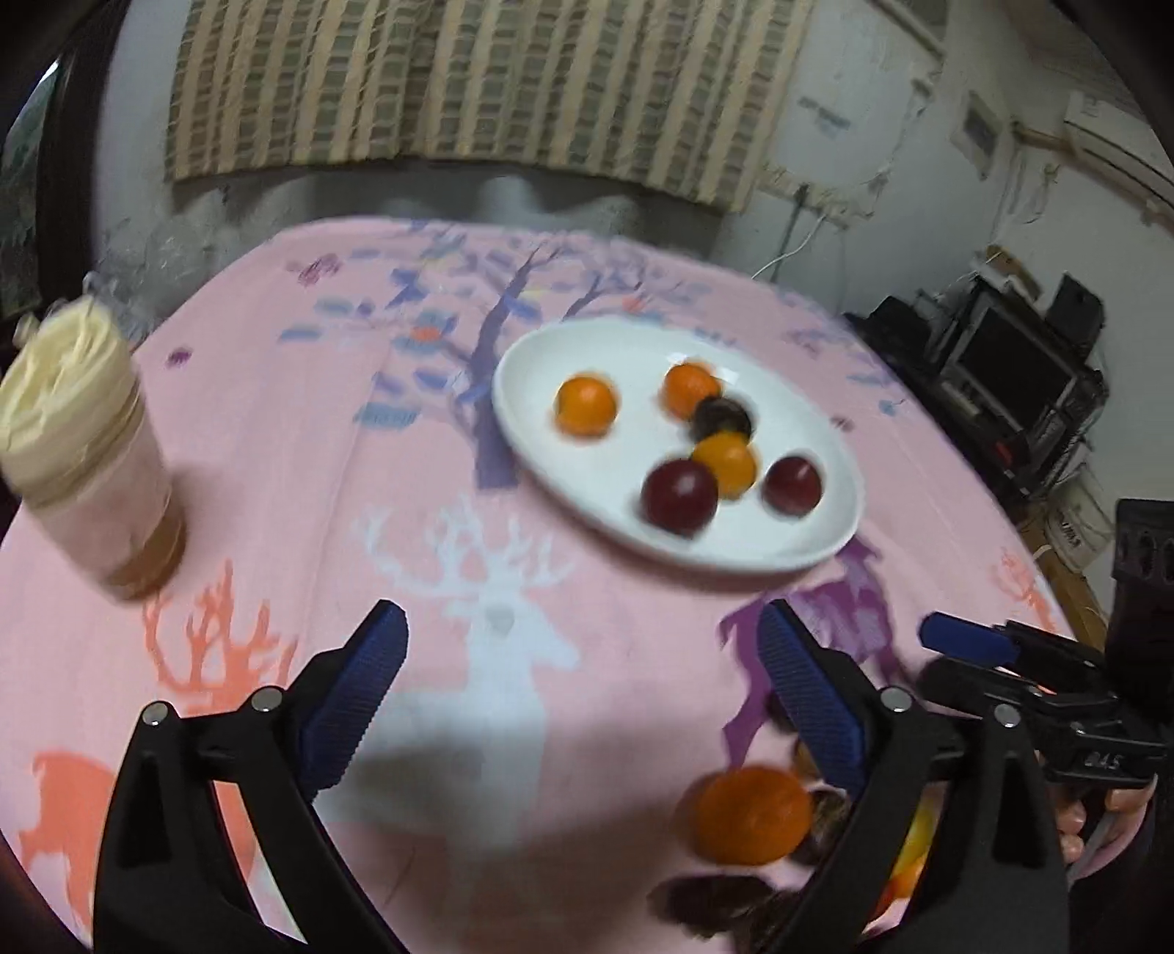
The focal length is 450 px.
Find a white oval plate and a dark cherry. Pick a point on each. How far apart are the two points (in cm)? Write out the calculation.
White oval plate: at (601, 475), depth ~ 25.9 cm
Dark cherry: at (679, 498), depth ~ 20.9 cm
Offset in the image plane ~ 3.6 cm
Depth offset = 25.9 - 20.9 = 5.0 cm
Total distance = sqrt(offset in the image plane**2 + depth offset**2) = sqrt(3.6**2 + 5.0**2) = 6.2 cm
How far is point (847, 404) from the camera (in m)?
0.43
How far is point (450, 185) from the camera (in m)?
0.83
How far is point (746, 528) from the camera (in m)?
0.25
